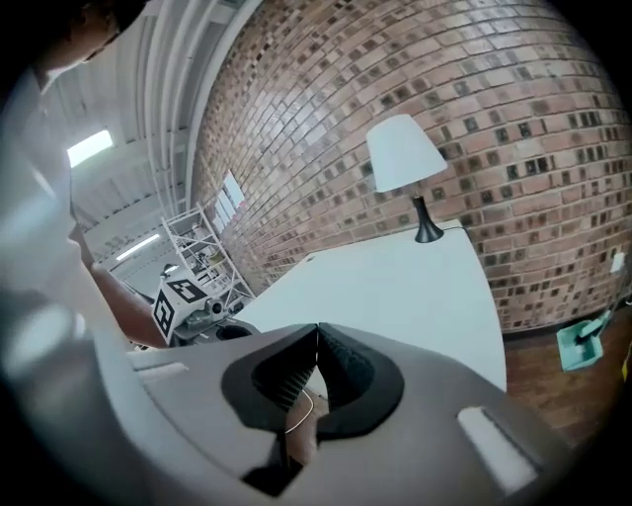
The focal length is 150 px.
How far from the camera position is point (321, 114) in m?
0.50

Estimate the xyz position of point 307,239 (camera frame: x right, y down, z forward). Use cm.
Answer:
(-6.1, -7.7, 93.6)

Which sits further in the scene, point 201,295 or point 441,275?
point 441,275

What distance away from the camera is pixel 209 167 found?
4.131ft

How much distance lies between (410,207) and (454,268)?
1.093ft

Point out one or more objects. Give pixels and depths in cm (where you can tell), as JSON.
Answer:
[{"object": "white-shaded lamp", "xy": [404, 153], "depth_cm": 29.6}, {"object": "table", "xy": [395, 288], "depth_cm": 31.4}, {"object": "brick wall", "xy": [474, 90]}]

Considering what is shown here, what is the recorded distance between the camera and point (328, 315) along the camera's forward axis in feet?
1.13

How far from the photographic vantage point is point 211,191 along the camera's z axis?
4.834ft

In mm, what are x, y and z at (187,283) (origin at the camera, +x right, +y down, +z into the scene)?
(-212, 51, 195)

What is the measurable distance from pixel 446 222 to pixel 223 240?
95.61 inches

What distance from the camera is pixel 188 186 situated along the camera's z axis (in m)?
2.09

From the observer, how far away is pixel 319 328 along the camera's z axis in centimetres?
9.6

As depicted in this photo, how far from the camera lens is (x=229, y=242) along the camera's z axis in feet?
6.14

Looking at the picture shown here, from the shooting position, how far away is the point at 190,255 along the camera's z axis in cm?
194.4

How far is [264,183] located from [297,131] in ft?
1.38

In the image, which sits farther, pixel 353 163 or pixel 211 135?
pixel 211 135

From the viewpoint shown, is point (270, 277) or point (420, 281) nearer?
point (420, 281)

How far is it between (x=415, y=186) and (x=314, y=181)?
1.488 ft
